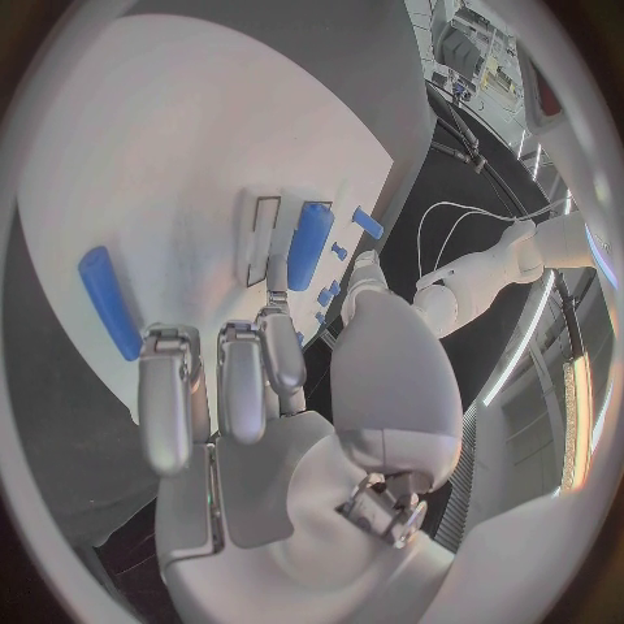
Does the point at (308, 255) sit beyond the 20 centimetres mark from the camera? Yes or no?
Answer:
no
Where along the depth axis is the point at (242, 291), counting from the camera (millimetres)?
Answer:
142 millimetres
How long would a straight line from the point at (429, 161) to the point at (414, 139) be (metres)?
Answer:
0.356 metres
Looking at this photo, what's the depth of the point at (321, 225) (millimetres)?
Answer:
125 millimetres
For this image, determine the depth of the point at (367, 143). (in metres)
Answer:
0.158 metres
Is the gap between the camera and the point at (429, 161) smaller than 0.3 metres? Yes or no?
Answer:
no
